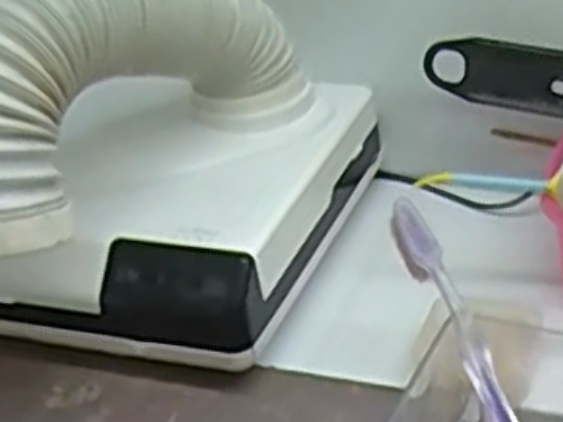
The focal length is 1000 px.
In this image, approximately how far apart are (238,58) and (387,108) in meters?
0.131

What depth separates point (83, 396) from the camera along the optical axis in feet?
1.611

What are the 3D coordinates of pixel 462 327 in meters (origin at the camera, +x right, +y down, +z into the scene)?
(0.073, 0.047, 0.404)

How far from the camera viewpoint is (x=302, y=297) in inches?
20.98

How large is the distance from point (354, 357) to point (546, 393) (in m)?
0.139

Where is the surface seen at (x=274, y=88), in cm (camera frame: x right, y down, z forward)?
(-0.3, -6.6, 54.6)

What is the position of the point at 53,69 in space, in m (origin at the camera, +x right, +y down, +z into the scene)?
(-0.090, -0.056, 0.413)

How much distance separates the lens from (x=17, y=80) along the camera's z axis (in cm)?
40.4

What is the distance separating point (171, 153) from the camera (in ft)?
1.788

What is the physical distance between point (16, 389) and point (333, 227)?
0.595 feet

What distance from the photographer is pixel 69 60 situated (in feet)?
1.364

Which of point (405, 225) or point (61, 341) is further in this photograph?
point (61, 341)

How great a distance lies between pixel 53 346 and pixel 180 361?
6.5 centimetres

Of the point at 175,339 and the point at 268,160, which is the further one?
the point at 268,160

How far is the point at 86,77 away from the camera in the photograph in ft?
1.419

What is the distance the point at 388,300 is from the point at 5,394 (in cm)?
22.3

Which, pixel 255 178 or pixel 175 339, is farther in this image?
pixel 255 178

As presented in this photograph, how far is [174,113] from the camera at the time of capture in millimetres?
565

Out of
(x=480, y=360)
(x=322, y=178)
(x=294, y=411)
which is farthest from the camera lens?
(x=322, y=178)

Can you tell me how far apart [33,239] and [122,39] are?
97mm

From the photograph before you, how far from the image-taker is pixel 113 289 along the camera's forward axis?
48.1cm

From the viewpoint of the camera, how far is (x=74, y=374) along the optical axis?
1.643 ft

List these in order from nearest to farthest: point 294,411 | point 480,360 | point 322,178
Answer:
point 480,360 < point 294,411 < point 322,178
